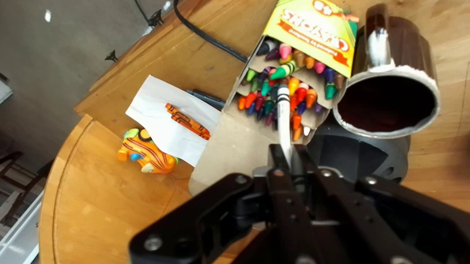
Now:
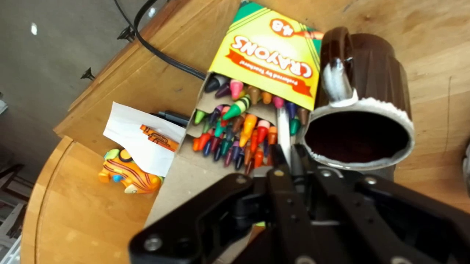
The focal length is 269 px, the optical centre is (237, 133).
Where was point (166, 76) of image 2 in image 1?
[200, 54]
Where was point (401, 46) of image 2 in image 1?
[428, 30]
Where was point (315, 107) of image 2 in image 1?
[353, 75]
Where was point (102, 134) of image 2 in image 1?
[124, 112]
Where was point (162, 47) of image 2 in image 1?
[202, 25]
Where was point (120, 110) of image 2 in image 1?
[152, 86]
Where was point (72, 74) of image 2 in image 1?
[81, 62]
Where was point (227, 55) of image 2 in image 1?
[278, 24]
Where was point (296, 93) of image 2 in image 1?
[335, 62]
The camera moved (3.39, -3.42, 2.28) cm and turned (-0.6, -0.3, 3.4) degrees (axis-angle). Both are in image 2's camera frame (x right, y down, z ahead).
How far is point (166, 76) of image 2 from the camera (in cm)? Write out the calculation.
Same point in image 1: (200, 54)
Lens distortion: small
Without the rotation = (200, 54) rotated by (0.6, 0.3, -3.4) degrees = (197, 53)
Parallax in x = 197 - 166 = 31 px
Pixels from centre = 197 - 237 = -40 px
Depth = (focal length * move right - pixels from centre * move ahead) / parallax = (269 * 3.39 - (-40) * 2.28) / 31 = (911.91 - (-91.2)) / 31 = 1003.11 / 31 = 32.4 cm
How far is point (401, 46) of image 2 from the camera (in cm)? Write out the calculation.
Same point in image 1: (428, 30)
Lens distortion: small
Without the rotation = (428, 30) rotated by (0.6, 0.3, -3.4) degrees = (424, 15)
Parallax in y = 15 - 46 = -31 px
Pixels from centre = 15 - 133 = -118 px
Depth = (focal length * move down - pixels from centre * move ahead) / parallax = (269 * (-3.42) - (-118) * 2.28) / (-31) = (-919.98 - (-269.04)) / (-31) = -650.94 / (-31) = 21.0 cm
